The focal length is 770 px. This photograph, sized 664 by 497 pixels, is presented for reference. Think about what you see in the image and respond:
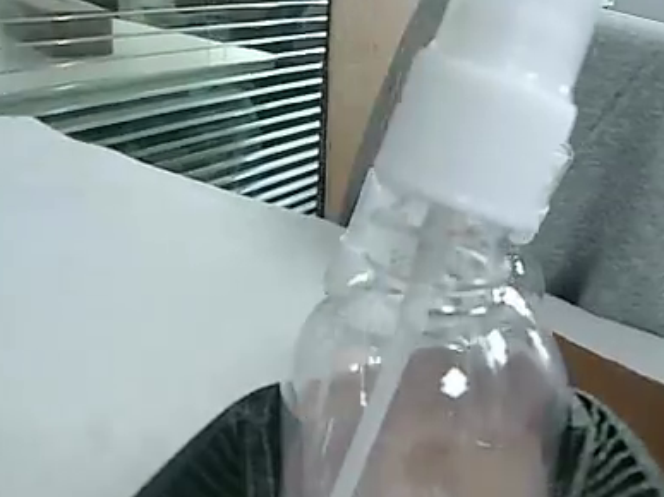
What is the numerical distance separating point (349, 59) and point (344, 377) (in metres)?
1.097

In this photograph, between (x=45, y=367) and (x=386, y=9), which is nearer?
(x=45, y=367)

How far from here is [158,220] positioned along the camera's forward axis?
0.569 m

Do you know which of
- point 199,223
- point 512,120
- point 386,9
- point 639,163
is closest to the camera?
point 512,120

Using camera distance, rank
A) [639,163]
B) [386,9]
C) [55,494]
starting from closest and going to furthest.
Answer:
[55,494]
[639,163]
[386,9]

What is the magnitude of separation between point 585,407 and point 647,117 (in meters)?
0.353

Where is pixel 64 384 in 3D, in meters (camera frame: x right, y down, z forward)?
(-0.127, 0.066, 0.387)

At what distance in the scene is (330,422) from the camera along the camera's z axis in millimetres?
113

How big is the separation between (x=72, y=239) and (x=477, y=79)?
47.6 centimetres

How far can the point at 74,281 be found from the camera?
1.575 feet

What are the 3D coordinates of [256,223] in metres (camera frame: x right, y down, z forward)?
(-0.054, -0.018, 0.574)

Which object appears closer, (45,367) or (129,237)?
(45,367)

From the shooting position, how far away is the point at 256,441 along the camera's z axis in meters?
0.111

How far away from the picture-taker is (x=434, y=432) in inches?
4.30

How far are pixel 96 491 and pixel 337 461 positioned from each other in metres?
0.240

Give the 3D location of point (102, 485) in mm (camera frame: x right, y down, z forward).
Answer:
(-93, 97, 326)

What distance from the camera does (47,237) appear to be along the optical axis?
1.747 ft

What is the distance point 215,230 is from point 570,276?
0.248 metres

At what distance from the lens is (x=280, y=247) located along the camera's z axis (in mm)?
540

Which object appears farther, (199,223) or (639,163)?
(199,223)

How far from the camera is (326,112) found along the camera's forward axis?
117.4cm

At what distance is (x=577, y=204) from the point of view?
477mm

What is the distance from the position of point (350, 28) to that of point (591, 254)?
754mm
